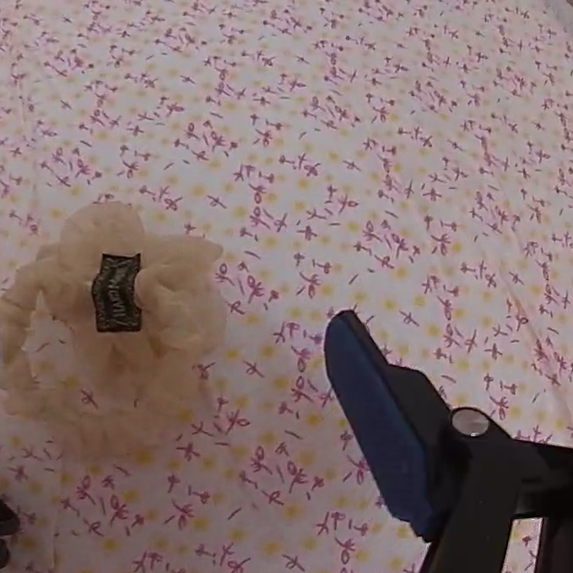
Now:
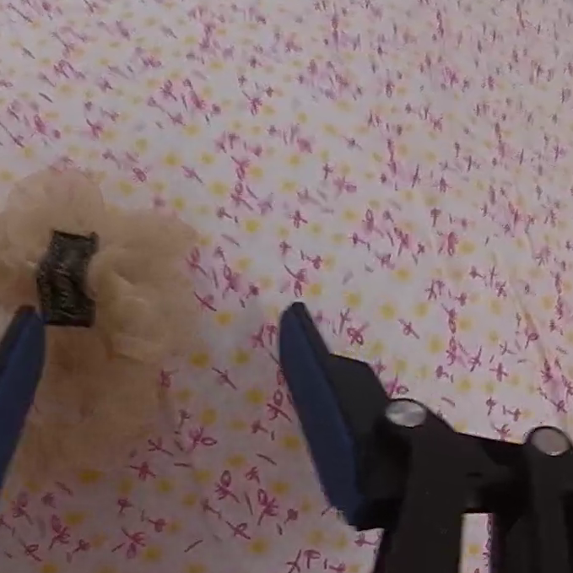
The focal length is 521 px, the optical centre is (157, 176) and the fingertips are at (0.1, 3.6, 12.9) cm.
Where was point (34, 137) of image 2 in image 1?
[78, 177]
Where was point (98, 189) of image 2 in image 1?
[138, 218]
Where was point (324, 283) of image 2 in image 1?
[334, 284]
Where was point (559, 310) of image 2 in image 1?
[548, 296]
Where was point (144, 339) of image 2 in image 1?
[184, 337]
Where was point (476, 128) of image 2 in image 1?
[463, 142]
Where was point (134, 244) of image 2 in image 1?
[172, 261]
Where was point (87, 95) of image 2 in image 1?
[121, 140]
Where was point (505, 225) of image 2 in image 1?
[493, 225]
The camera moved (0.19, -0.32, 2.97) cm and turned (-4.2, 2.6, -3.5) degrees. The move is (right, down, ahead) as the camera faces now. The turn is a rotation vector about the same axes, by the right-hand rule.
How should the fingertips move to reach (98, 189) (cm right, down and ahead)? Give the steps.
In image 1: (138, 218)
Lens distortion: small
Corrected for the turn = (138, 218) rotated by (4.2, -2.6, 3.5) degrees = (113, 178)
Parallax in x = 113 - 98 = 15 px
Pixels from centre = 113 - 157 = -44 px
Depth = (focal length * move right - pixels from centre * move ahead) / parallax = (521 * 0.19 - (-44) * 2.97) / 15 = (98.99 - (-130.68)) / 15 = 229.67 / 15 = 15.3 cm
Right of the camera = (x - centre x) * depth / focal length = (98 - 157) * 15.3 / 521 = -1.7 cm
Down from the camera = (y - centre y) * depth / focal length = (189 - 176) * 15.3 / 521 = 0.4 cm
From the fingertips = (right, down, depth) - fingertips = (-1.7, 0.4, 15.3) - (0.1, 3.6, 12.9) = (-1.8, -3.2, 2.4) cm
If I closed now, would that point be between the fingertips? no
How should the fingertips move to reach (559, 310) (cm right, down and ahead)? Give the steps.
In image 1: (548, 296)
Lens distortion: too large to triangulate
Estimated depth ≈ 13.5 cm
Right of the camera ≈ 13.8 cm
Down from the camera ≈ 4.6 cm
From the fingertips = (right, down, depth) - fingertips = (13.8, 4.6, 13.5) - (0.1, 3.6, 12.9) = (13.7, 1.0, 0.6) cm
If I closed now, would that point be between the fingertips? no
